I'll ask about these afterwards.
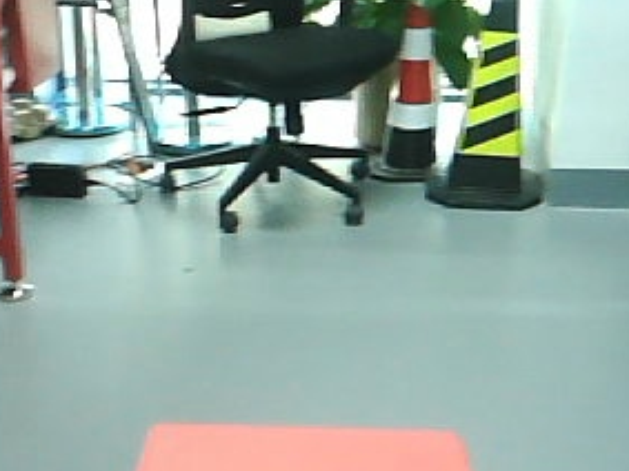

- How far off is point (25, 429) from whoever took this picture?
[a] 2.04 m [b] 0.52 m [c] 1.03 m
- [a] 2.04 m
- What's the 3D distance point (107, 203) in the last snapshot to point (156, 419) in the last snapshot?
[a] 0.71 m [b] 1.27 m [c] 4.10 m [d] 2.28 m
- [b] 1.27 m
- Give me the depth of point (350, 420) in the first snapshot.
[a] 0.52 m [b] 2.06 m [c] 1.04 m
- [b] 2.06 m
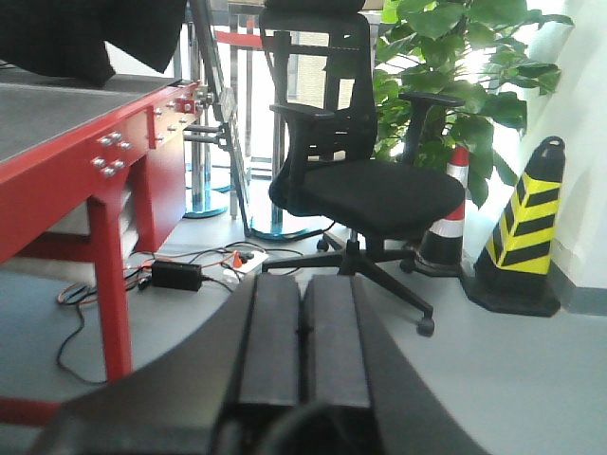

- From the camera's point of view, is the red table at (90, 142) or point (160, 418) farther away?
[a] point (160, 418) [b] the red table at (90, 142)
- [b] the red table at (90, 142)
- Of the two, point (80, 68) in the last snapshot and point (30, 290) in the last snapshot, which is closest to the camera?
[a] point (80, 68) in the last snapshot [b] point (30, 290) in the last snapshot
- [a] point (80, 68) in the last snapshot
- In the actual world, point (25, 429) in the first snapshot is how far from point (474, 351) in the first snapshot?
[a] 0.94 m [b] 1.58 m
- [a] 0.94 m
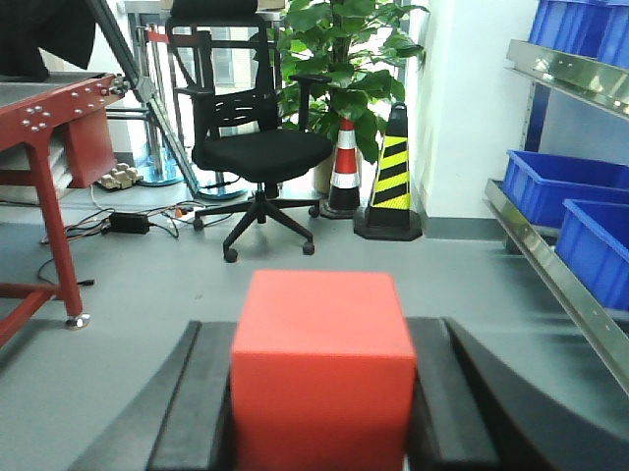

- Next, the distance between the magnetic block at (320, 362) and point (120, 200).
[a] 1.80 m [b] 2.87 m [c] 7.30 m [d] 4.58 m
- [b] 2.87 m
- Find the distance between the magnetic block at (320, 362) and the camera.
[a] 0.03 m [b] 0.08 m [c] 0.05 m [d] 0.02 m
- [b] 0.08 m
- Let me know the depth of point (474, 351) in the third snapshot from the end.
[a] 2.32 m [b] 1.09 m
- [a] 2.32 m
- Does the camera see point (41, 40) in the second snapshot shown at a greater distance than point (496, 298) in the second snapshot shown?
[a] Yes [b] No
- [b] No
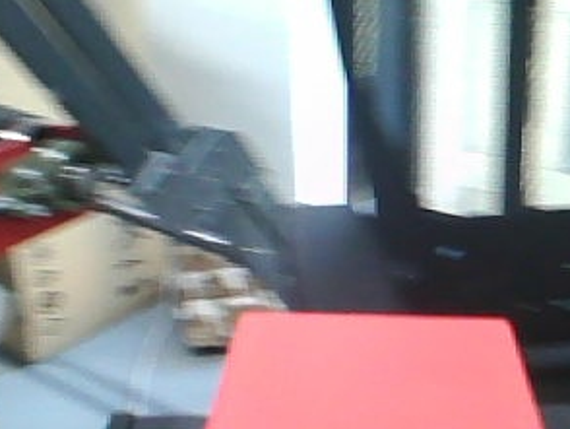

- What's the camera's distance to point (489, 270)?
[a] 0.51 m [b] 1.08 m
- [b] 1.08 m
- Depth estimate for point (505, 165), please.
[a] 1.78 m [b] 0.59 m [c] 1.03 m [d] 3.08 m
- [c] 1.03 m
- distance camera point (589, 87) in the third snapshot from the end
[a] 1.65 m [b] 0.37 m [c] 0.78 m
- [a] 1.65 m
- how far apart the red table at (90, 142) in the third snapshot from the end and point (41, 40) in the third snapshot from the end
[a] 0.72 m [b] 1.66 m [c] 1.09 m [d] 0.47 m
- [d] 0.47 m
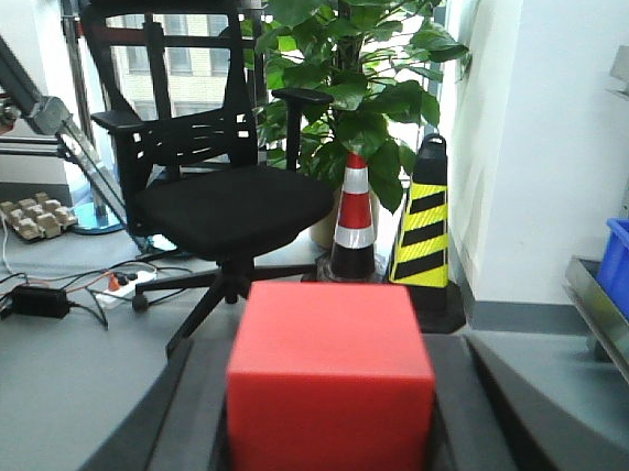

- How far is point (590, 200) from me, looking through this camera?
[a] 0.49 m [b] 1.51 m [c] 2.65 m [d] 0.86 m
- [b] 1.51 m
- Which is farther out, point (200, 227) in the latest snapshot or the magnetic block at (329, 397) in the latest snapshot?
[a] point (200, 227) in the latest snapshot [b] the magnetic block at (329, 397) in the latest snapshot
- [a] point (200, 227) in the latest snapshot
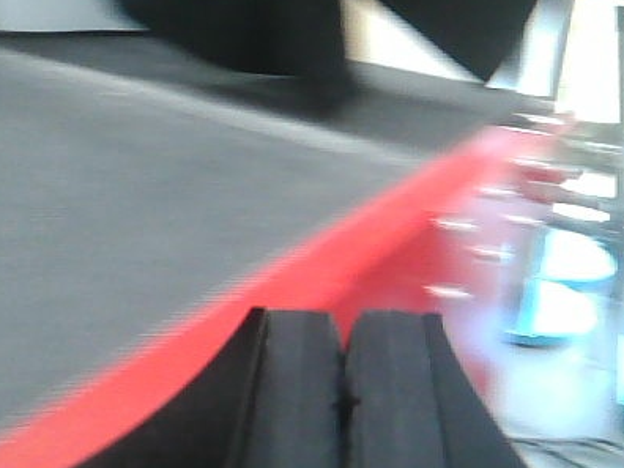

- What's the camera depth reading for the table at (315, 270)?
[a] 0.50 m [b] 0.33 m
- [a] 0.50 m
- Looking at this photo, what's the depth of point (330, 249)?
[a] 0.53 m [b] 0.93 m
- [a] 0.53 m
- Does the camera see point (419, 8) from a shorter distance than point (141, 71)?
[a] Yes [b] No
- [a] Yes
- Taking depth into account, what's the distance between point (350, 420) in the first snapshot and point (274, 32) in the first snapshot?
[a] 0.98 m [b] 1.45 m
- [b] 1.45 m
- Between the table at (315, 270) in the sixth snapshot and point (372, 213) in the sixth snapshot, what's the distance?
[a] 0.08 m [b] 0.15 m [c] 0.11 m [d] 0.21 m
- [c] 0.11 m
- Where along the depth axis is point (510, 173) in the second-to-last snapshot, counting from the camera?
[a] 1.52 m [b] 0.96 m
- [a] 1.52 m
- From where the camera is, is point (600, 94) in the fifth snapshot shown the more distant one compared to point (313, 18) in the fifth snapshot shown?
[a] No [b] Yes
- [a] No
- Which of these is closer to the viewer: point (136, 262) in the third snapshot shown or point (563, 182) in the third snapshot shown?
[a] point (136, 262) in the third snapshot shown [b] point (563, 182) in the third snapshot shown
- [b] point (563, 182) in the third snapshot shown
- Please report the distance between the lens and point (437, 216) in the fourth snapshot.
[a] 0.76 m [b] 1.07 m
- [b] 1.07 m
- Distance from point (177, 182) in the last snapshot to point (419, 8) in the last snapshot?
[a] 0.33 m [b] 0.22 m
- [a] 0.33 m
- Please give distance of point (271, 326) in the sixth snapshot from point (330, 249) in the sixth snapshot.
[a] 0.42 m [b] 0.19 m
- [a] 0.42 m
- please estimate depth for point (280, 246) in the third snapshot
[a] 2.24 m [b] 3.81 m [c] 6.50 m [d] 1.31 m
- [a] 2.24 m
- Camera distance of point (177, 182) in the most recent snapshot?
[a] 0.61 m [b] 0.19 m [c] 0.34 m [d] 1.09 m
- [a] 0.61 m
